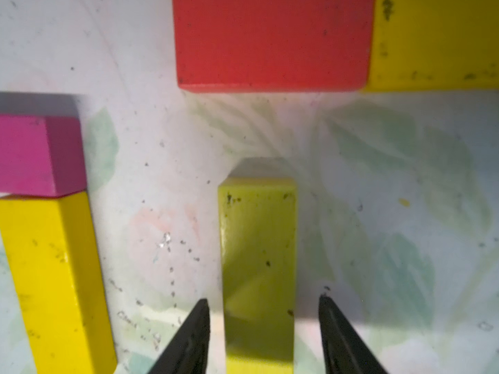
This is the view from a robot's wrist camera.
### how do i move the hand so it points straight at the short yellow block located at (x=484, y=26), left/right and up/down
Measure in centimeters.
right by 6.4 cm and up by 9.3 cm

### quick one: wrist camera frame, up or down for the fingers to point at the crosswise red block located at (x=279, y=33)
up

### Is the crosswise red block located at (x=279, y=33) left or right of the gripper, and by how much? Measure in centimeters.
right by 0.6 cm

### How far does the TCP still need to travel forward to reach the level of the short yellow block located at (x=484, y=26)? Measure in centimeters.
around 1.4 cm

### How far does the crosswise red block located at (x=279, y=33) lie from the point of view of this shot? Measure in centimeters.
around 7.1 cm

